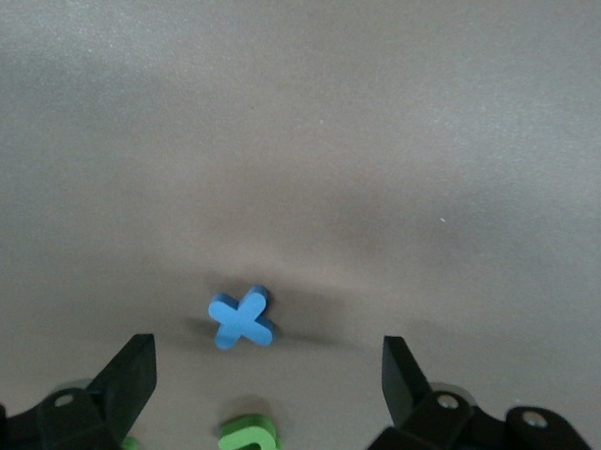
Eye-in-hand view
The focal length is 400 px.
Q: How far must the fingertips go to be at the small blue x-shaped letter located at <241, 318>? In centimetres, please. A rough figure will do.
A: 2
